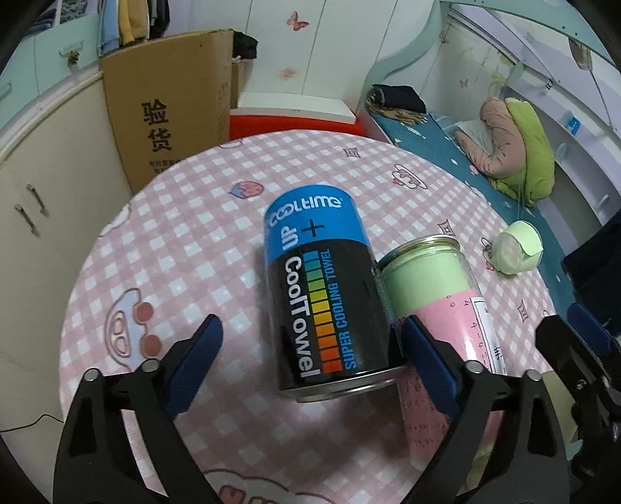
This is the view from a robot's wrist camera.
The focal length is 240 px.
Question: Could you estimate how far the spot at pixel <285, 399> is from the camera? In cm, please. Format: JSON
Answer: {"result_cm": 12.4}

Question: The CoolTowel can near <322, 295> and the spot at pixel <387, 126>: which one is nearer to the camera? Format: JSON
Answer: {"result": "CoolTowel can near <322, 295>"}

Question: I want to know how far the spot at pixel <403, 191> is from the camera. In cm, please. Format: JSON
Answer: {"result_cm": 26.7}

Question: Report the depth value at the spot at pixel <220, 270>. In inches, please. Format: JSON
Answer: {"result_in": 6.6}

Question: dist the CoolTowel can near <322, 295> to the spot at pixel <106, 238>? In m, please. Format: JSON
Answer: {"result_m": 0.203}

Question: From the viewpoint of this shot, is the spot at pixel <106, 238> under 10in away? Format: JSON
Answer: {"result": true}

